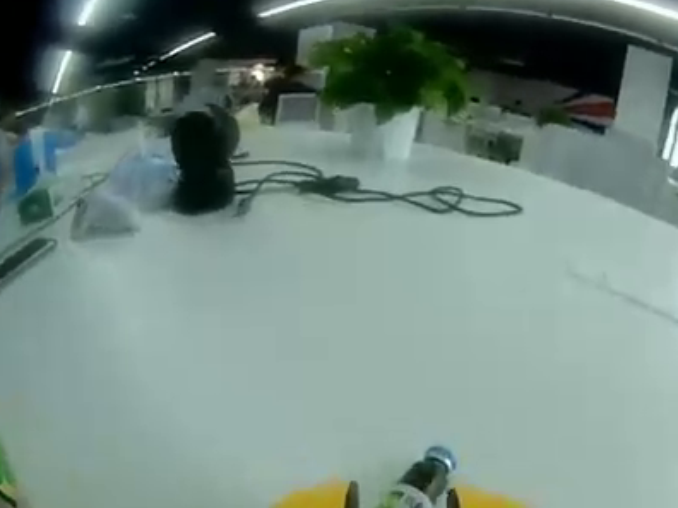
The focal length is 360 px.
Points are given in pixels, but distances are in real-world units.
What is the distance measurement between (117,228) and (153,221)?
5.2cm

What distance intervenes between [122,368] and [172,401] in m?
0.05

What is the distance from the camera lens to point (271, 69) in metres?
4.85

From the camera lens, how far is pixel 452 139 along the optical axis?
11.170 ft

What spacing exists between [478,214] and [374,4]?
4934 millimetres

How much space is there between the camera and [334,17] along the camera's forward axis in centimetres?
437.0

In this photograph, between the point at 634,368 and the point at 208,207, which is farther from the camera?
the point at 208,207

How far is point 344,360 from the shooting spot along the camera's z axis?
209 mm

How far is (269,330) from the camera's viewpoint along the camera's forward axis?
9.26 inches

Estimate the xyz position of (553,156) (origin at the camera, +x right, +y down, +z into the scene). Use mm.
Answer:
(858, -442, 1279)

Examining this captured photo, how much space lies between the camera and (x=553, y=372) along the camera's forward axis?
0.628 ft

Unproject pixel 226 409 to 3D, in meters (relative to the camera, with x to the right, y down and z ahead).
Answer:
(-0.062, 0.078, 0.172)

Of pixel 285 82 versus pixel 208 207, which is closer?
pixel 208 207

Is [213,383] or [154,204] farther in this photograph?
[154,204]

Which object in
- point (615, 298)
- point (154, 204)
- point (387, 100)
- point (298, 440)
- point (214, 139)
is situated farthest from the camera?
point (387, 100)

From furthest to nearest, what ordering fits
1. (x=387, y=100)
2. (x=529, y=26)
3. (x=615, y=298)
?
1. (x=529, y=26)
2. (x=387, y=100)
3. (x=615, y=298)

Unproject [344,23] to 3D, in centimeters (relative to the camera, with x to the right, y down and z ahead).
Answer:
(-10.2, -330.1, 440.9)

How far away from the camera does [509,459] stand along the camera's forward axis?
13.8 cm

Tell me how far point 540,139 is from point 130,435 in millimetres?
1588

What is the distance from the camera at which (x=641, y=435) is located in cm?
13.4

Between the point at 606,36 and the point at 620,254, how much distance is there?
15.766 ft

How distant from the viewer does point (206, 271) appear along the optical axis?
0.31 m

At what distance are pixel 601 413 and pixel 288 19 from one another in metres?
5.68
